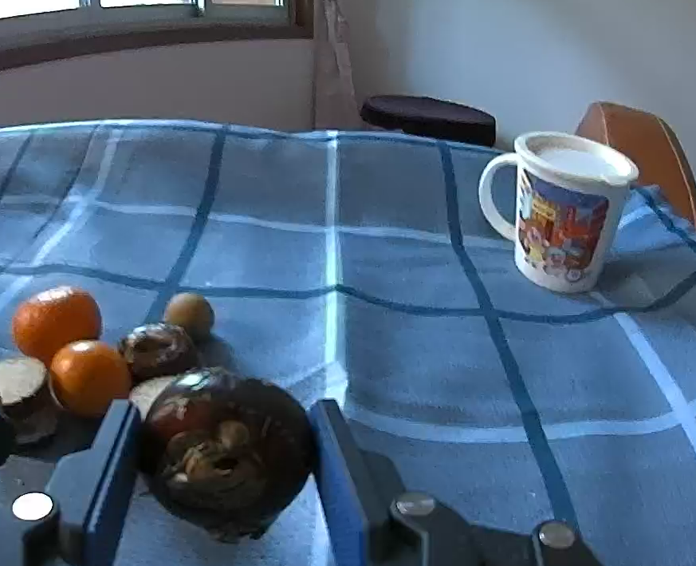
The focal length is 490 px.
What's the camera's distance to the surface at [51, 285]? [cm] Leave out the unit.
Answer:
27
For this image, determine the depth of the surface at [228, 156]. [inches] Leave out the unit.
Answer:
16
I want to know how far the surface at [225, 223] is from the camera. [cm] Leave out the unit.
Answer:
37
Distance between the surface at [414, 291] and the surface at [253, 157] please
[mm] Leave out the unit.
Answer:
194
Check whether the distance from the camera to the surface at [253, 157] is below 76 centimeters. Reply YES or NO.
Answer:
YES
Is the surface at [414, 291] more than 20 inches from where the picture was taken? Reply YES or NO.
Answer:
NO
